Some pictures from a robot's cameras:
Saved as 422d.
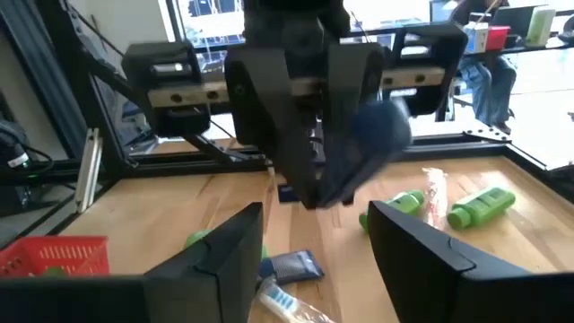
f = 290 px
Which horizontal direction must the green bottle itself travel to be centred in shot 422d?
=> Left
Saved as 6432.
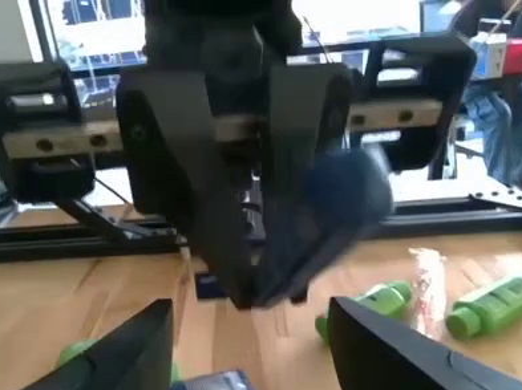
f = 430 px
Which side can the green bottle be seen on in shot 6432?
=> Right
